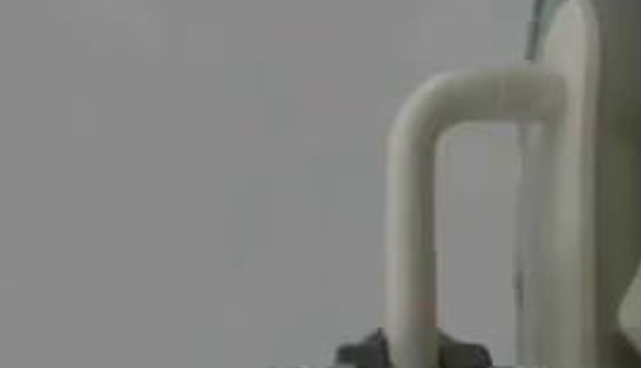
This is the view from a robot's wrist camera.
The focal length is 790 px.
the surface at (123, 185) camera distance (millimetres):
521
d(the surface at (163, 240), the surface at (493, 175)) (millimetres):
223
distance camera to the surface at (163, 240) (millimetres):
518
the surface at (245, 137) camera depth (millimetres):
523
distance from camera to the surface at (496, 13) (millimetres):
525
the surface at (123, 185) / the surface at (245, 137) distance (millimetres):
84
